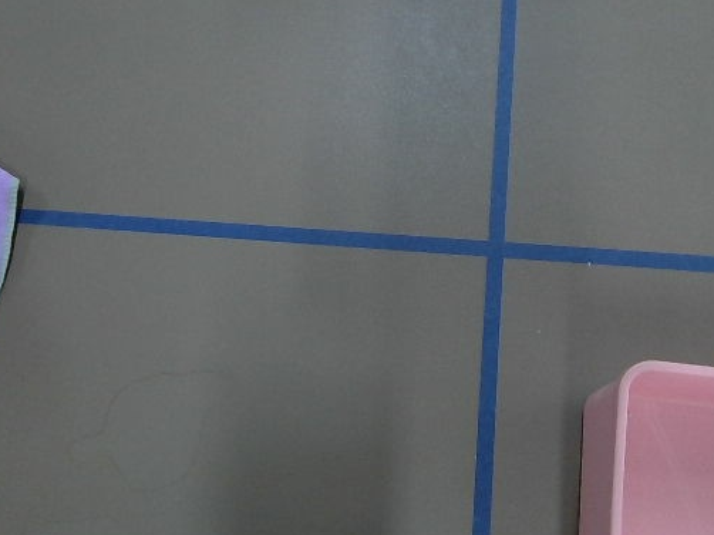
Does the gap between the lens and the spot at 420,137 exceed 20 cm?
Yes.
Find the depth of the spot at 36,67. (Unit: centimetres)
The estimated depth of the spot at 36,67 from the camera is 46.5 cm.
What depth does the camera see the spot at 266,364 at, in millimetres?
Relative to the camera, the spot at 266,364 sits at a depth of 408 mm.
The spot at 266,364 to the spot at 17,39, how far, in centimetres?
The spot at 266,364 and the spot at 17,39 sit about 29.8 cm from each other.
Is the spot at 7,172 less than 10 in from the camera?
No.
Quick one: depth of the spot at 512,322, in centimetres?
In this image, the depth of the spot at 512,322 is roughly 40.0 cm.
